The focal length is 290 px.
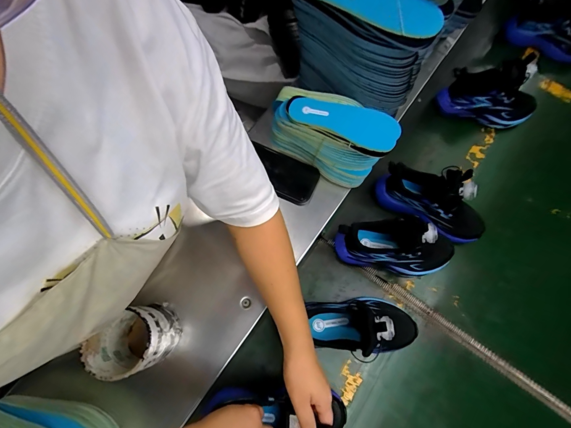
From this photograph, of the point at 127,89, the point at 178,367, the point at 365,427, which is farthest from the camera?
the point at 178,367

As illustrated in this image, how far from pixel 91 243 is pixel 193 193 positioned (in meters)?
0.093

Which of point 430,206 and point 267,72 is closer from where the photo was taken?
point 430,206

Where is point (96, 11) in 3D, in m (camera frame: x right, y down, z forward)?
(-0.104, -0.112, 0.160)

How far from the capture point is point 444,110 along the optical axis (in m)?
0.637

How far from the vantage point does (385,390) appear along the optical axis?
0.464m

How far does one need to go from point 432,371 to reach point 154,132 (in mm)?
530

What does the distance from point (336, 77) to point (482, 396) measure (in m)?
0.600

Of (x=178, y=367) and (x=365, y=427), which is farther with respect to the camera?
(x=178, y=367)

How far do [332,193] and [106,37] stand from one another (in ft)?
1.775

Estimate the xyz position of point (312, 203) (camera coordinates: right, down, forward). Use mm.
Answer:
(65, -26, 690)

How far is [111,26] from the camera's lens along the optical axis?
16.6 centimetres

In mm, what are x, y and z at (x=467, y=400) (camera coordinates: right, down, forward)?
(291, 297, 463)

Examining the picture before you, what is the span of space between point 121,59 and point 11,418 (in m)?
0.462

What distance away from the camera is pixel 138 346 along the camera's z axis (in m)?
0.454

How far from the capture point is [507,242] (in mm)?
558

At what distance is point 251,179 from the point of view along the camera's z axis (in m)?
0.297

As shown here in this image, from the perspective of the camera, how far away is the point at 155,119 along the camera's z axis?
0.200m

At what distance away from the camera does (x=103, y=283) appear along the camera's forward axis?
0.235 meters

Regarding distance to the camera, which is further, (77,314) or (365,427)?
(365,427)

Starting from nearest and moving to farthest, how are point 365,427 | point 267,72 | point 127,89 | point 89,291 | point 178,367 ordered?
point 127,89 → point 89,291 → point 365,427 → point 178,367 → point 267,72

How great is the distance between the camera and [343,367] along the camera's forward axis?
0.473m

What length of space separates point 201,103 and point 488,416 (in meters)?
0.605
